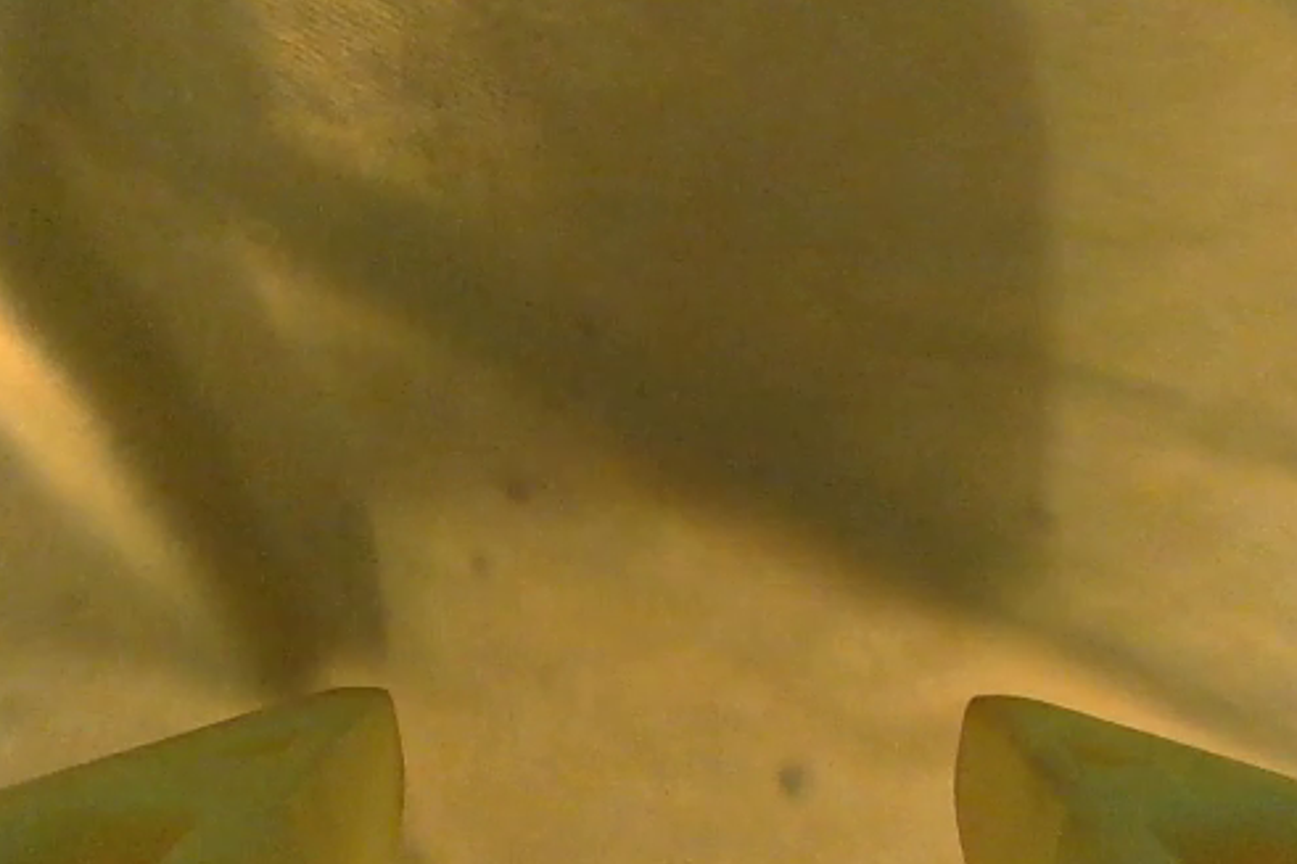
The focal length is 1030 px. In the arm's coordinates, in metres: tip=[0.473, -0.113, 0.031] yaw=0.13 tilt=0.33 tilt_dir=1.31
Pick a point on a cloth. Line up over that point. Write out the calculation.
Cloth: pixel (849, 281)
Where the gripper would land: (661, 681)
Error right in the picture ≈ 0.018 m
Error up in the picture ≈ 0.041 m
Picture right, in the arm's axes = (cos(yaw), sin(yaw)) = (cos(0.13), sin(0.13)) = (0.992, 0.130)
Picture up, in the arm's axes = (-sin(yaw), cos(yaw)) = (-0.130, 0.992)
Move = error right * picture right + error up * picture up = 0.018 * (0.992, 0.130) + 0.041 * (-0.130, 0.992) = (0.013, 0.043) m
Target = tip + move = (0.473, -0.113) + (0.013, 0.043) = (0.486, -0.070) m
Distance to move = sqrt(0.013^2 + 0.043^2) = 0.045 m
Lined up before moving (within 0.02 m)? 0.045 >= 0.02, so no
